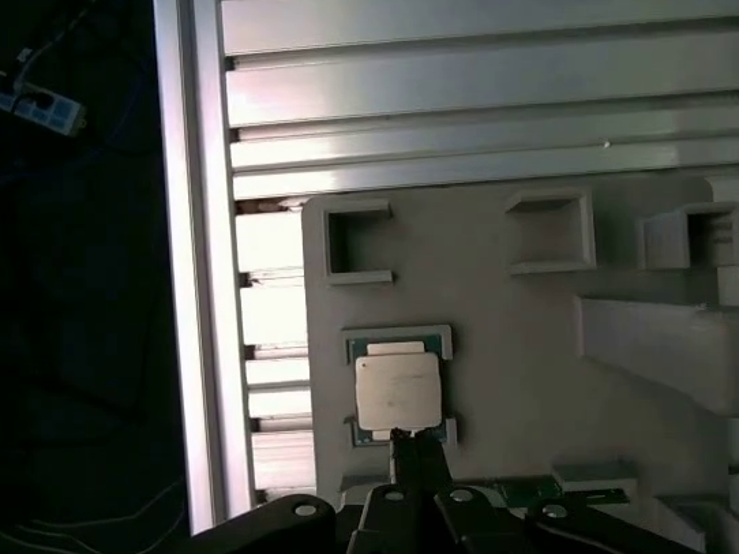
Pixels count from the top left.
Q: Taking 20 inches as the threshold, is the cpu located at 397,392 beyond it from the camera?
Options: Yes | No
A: No
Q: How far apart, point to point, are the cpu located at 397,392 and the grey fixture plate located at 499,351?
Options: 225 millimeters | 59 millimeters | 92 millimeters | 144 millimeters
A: 59 millimeters
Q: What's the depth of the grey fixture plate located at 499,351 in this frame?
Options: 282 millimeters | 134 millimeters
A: 282 millimeters
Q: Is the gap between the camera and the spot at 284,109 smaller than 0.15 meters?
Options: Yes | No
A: No
